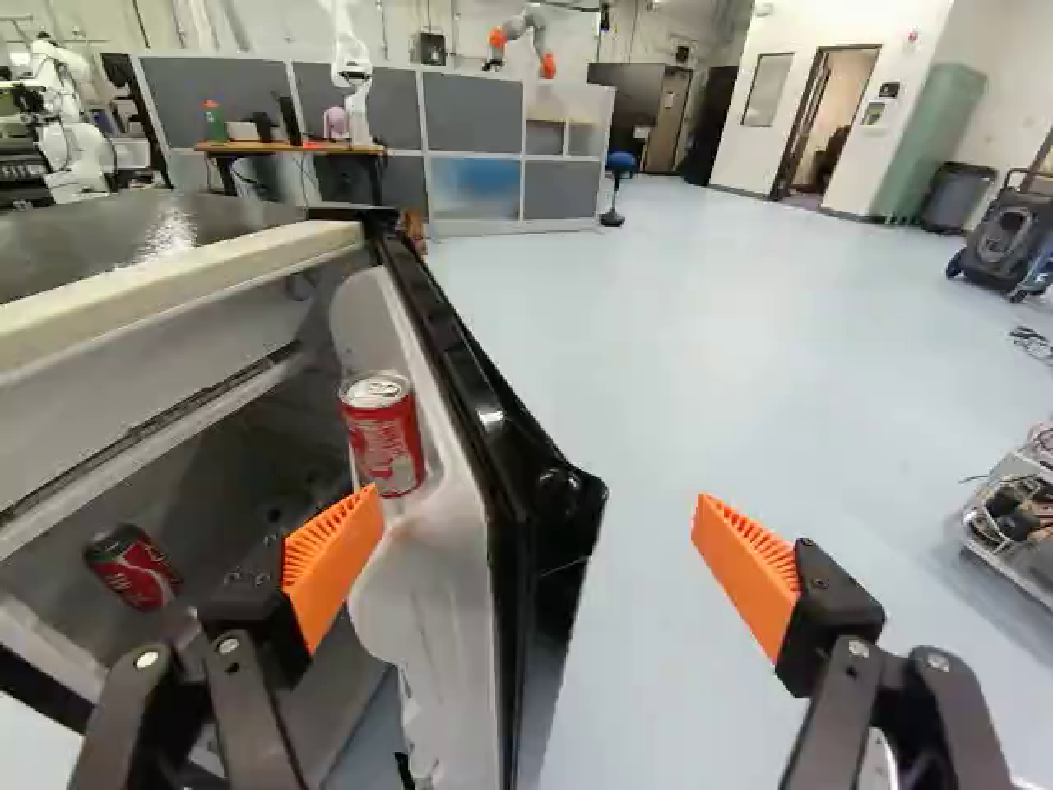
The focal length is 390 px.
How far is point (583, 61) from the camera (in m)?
7.410
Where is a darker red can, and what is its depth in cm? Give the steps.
Pixel: (135, 568)
Opposite edges: (102, 535), (169, 601)
Size in pixels = √((169 - 102)² + (601 - 535)²) = 94 px
Actual size ≈ 11.4 cm
Depth = focal length × actual size / size in pixels = 390 × 11.4 / 94 = 47.3 cm
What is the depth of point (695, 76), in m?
7.884
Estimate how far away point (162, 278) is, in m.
0.275
